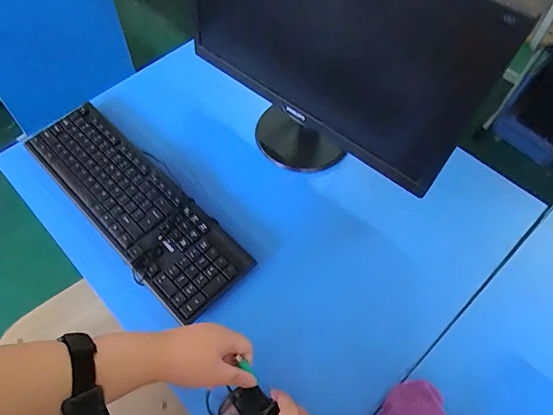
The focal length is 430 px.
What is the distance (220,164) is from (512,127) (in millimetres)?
1327

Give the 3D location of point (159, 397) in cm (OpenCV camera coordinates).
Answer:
(-22.1, 35.7, 80.2)

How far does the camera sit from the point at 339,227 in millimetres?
711

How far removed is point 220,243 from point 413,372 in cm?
30.7

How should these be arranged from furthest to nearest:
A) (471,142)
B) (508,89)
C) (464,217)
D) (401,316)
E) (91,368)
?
1. (471,142)
2. (508,89)
3. (464,217)
4. (401,316)
5. (91,368)

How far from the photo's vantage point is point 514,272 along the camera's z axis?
640 millimetres

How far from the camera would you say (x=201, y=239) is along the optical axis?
617mm

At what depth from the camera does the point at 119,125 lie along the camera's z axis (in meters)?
0.734

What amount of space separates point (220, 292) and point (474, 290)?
35.7 centimetres

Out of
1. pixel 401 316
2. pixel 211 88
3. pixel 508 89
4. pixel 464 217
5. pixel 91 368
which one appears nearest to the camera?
pixel 91 368

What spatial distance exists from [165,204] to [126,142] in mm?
133

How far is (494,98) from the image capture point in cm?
158.3

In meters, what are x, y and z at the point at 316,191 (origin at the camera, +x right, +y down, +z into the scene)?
(0.067, -0.027, 0.729)

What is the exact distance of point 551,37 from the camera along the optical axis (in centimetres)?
136.3

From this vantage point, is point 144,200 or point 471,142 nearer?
point 144,200

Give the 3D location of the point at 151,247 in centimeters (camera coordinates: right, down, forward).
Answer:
(-18.0, 5.7, 61.2)

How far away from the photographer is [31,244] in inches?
66.41

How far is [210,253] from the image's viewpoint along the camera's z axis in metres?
0.606

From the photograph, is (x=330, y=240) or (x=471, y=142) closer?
(x=330, y=240)

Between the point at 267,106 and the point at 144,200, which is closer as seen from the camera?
the point at 144,200

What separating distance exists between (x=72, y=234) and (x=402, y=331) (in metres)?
0.567

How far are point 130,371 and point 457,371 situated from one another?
41.1 centimetres

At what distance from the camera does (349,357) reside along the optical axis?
1.938 ft
